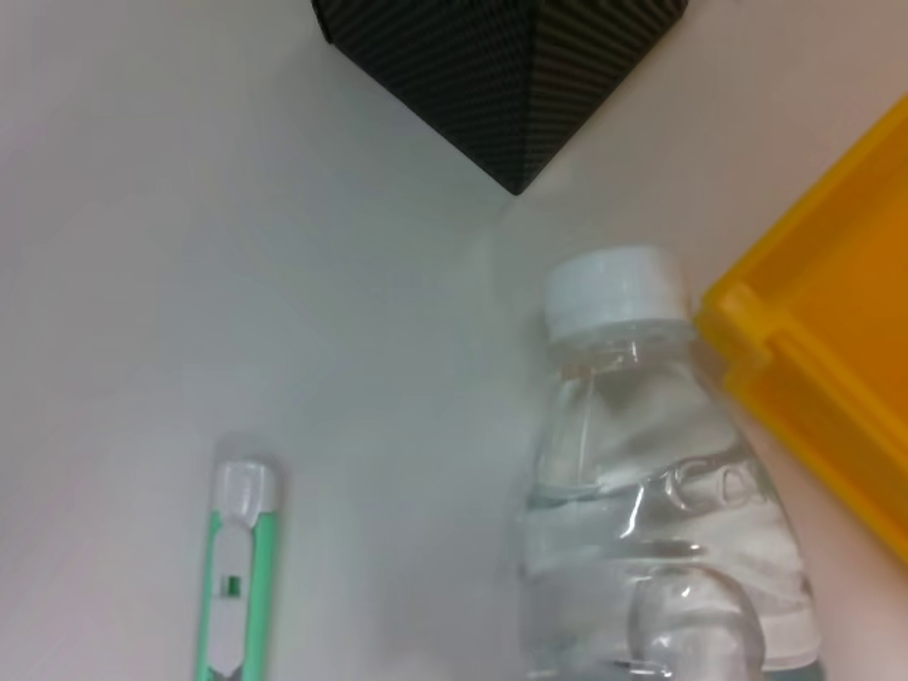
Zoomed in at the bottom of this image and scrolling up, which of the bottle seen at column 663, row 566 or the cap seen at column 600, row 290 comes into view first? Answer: the bottle
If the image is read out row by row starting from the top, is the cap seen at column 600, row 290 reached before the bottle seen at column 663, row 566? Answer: yes
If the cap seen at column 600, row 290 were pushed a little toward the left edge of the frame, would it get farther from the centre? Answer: no
